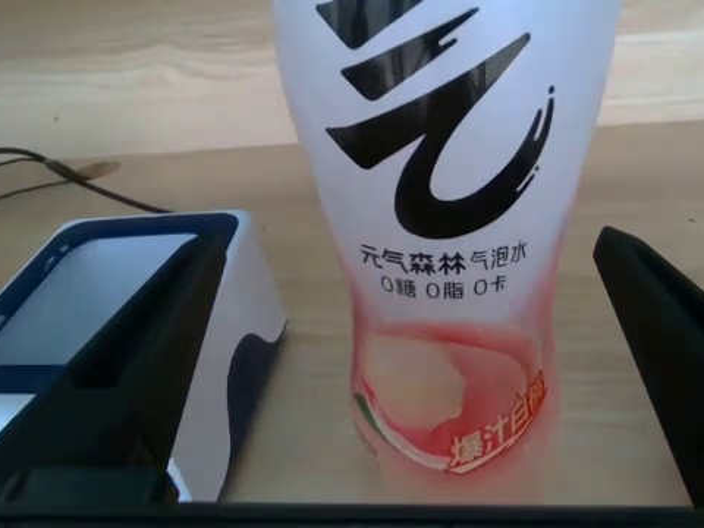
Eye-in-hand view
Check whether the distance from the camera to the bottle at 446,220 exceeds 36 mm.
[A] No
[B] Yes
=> B
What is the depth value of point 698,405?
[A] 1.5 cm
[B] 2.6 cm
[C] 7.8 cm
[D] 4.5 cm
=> C
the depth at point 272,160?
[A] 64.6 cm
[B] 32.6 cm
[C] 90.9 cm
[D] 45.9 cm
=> D
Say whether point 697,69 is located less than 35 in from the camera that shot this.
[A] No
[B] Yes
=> B
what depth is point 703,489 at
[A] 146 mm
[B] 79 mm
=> B
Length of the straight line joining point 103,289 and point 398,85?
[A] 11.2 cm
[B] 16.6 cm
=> B
